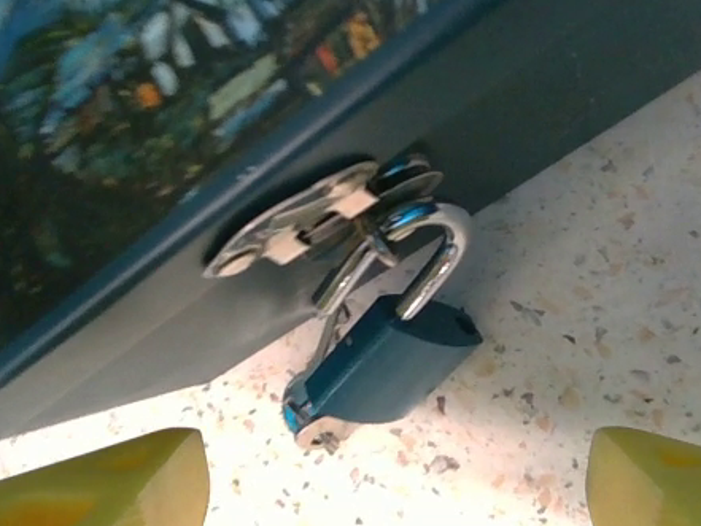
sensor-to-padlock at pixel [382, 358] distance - 4.1 inches.
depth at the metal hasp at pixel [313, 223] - 2.7 inches.
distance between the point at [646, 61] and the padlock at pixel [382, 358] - 2.4 inches.
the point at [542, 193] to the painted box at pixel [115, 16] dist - 3.2 inches.
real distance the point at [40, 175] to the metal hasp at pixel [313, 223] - 1.2 inches.
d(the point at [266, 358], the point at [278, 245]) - 3.3 inches.
